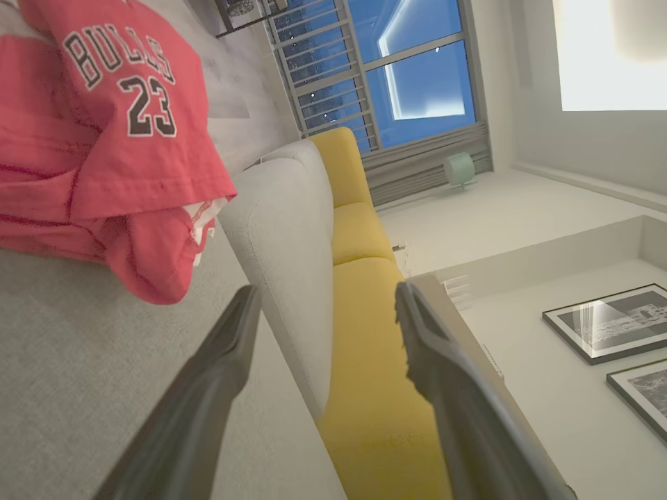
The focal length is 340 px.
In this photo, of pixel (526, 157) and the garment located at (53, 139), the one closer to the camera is the garment located at (53, 139).
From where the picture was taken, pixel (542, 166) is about 3.35 metres away.
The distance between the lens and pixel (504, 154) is 3.73 metres.
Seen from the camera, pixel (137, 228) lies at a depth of 0.19 metres.
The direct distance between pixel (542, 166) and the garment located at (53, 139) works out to 3.93 metres.
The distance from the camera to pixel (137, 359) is 0.22 metres.
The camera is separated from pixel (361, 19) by 3.52 metres.
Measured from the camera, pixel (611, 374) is 1.37 metres away.
